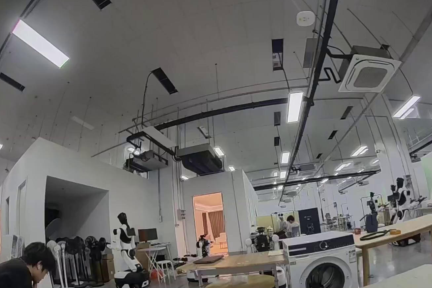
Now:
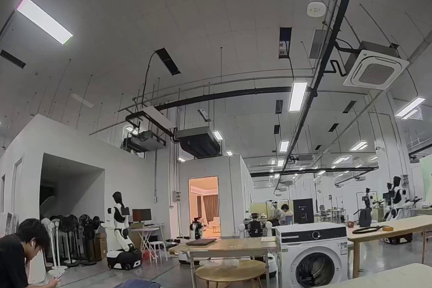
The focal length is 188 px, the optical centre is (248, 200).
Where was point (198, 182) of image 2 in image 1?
[202, 199]
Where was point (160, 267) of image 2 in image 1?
[168, 286]
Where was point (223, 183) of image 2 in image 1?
[227, 199]
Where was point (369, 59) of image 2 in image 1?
[362, 63]
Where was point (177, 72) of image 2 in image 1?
[174, 91]
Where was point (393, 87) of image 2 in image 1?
[387, 88]
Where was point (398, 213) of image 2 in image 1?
[404, 214]
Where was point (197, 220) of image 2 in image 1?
[203, 237]
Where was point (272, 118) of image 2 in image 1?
[271, 130]
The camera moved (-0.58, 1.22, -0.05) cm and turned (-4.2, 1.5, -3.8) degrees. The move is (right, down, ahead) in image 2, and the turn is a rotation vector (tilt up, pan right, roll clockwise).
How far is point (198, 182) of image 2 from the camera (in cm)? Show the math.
Match in image 1: (202, 199)
Lens distortion: small
Corrected for the turn = (202, 199) rotated by (4.2, -1.5, 3.8) degrees = (197, 182)
Disparity in x = 197 - 198 = -1 px, too small to triangulate
Depth by eye ≈ 693.7 cm
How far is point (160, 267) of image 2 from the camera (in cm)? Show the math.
Match in image 1: (168, 286)
Lens distortion: too large to triangulate
Depth by eye ≈ 343.8 cm
